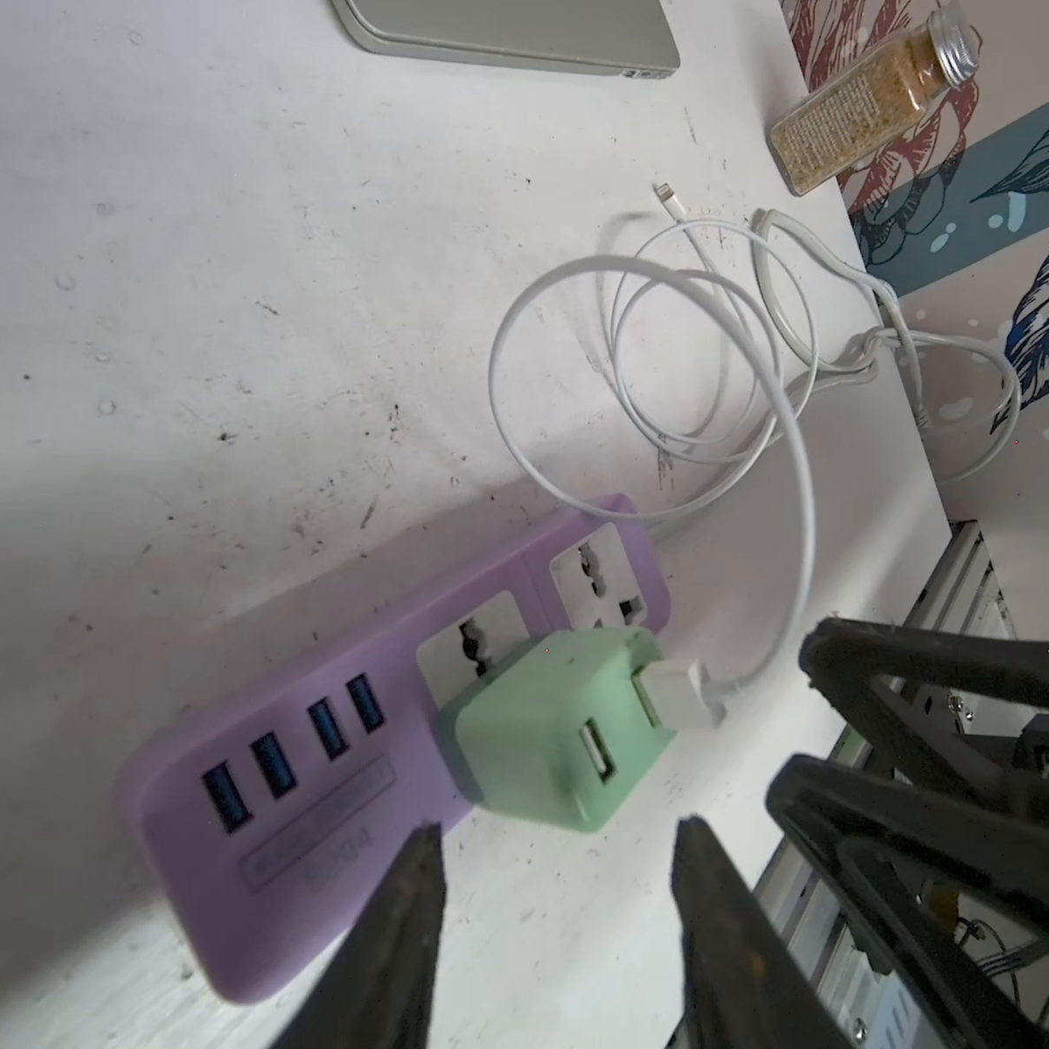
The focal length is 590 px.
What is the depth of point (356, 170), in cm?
19.4
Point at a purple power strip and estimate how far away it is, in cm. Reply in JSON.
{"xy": [274, 799], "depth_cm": 12.0}
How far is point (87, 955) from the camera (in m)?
0.12
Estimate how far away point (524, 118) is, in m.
0.25
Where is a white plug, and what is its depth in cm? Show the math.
Position in the image: (670, 683)
Endpoints: (661, 661), (694, 727)
Size in the image = √((694 − 661)² + (727 − 661)²) = 74 px
Real size ≈ 1.5 cm
Distance from the camera = focal length × real size ÷ size in the image = 590 × 1.5 ÷ 74 = 12.0 cm
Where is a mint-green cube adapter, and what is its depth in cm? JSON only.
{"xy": [559, 740], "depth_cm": 11.6}
